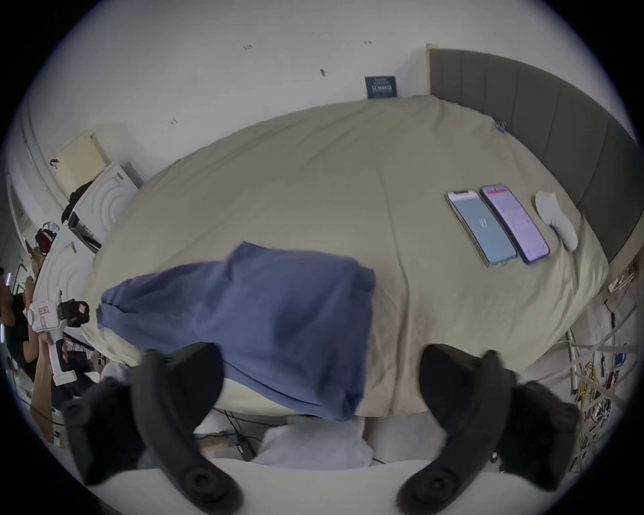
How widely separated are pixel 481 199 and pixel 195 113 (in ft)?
4.74

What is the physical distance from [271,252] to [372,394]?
0.23 meters

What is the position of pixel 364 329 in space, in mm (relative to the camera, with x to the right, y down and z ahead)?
(46, 77, 191)

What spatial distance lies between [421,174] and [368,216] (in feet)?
0.52

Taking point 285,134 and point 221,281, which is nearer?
point 221,281

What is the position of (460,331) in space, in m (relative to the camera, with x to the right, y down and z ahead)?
(0.156, 0.083, 0.168)

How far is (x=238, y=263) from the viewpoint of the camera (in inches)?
10.65

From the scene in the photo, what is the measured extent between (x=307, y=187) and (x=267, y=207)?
0.09 meters

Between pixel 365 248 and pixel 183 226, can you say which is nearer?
pixel 365 248

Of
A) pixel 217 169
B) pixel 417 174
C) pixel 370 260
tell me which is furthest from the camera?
pixel 217 169

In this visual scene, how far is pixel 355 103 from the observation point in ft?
2.24

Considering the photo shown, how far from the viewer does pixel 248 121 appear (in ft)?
2.95

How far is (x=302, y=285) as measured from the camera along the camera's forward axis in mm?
219

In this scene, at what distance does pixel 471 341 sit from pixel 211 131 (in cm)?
146.1

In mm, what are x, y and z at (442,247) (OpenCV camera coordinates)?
(164, -14, 227)

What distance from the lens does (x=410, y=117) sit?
467 mm

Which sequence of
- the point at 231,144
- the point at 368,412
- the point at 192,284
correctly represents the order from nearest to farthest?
the point at 368,412 → the point at 192,284 → the point at 231,144

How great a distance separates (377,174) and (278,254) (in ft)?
0.78

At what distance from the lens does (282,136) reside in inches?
21.46

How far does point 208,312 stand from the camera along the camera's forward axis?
229 millimetres

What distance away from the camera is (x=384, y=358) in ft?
0.57

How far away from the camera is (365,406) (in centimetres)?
15.4

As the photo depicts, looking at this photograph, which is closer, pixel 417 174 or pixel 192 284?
pixel 192 284
